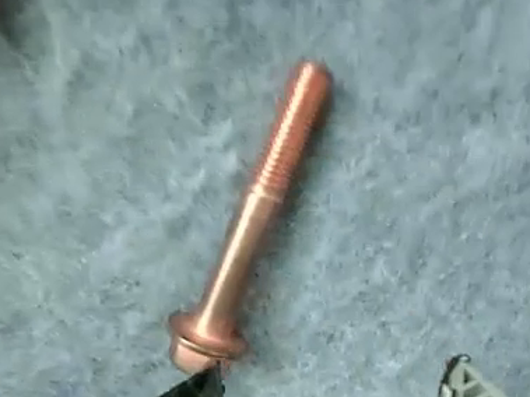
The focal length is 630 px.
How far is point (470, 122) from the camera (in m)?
0.14
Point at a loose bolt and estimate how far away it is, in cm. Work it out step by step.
Location: (246, 222)
Edge pixels: (187, 373), (331, 86)
Size in pixels = √((331 − 187)² + (373 − 86)²) = 321 px
True size ≈ 7.1 cm
Distance = focal length × true size / size in pixels = 630 × 7.1 / 321 = 13.9 cm
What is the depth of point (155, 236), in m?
0.15
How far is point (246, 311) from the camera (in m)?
0.16
